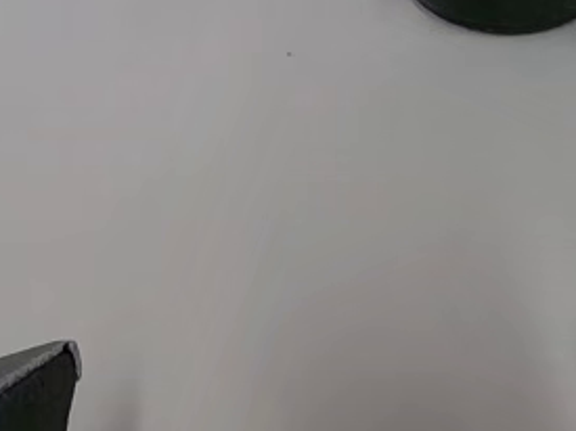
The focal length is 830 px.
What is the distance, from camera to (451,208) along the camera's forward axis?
0.508 ft

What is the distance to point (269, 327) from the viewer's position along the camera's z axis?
14.2cm

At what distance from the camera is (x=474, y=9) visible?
19.0 cm

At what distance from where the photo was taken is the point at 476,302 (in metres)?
0.139

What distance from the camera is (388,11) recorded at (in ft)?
0.664

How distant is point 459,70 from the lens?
184mm

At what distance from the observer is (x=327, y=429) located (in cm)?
12.7

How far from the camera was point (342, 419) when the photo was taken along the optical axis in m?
0.128

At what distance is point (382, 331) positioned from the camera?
0.138 metres

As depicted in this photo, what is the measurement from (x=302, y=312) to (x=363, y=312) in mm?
10

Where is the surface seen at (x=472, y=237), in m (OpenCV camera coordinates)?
(0.033, 0.004, 0.149)

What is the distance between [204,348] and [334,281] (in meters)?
0.026

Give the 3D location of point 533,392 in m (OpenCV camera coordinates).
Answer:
(0.038, 0.027, 0.126)

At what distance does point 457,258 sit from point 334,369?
31mm

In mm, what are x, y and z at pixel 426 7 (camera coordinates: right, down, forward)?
(32, -48, 200)
